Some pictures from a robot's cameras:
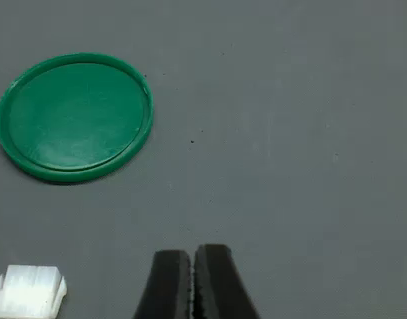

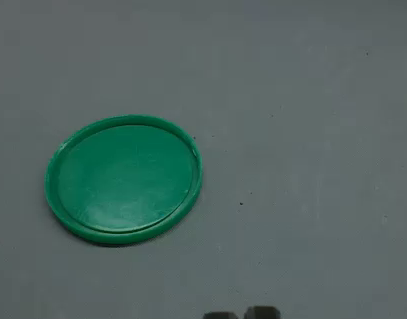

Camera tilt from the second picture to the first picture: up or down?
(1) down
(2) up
(1) down
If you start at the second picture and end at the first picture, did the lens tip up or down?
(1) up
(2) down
(2) down
